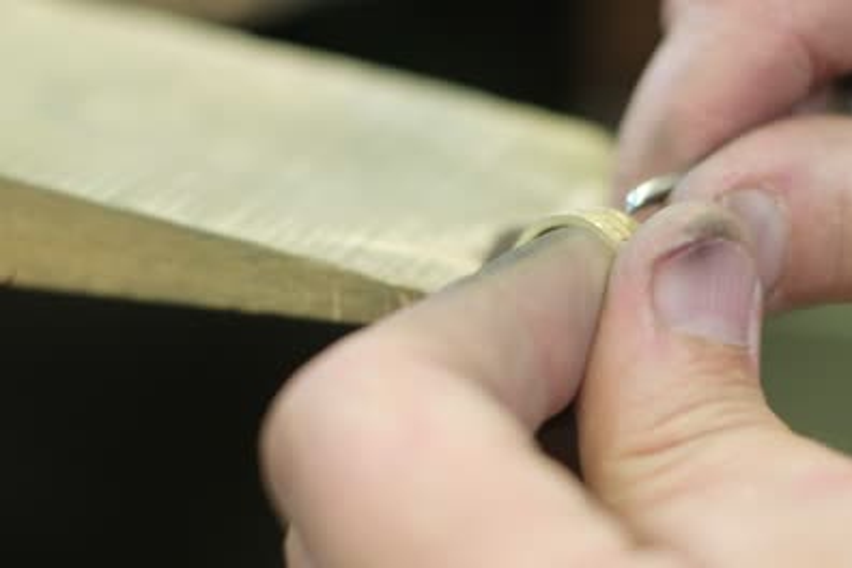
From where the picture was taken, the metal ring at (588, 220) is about thirty-one centimetres away.
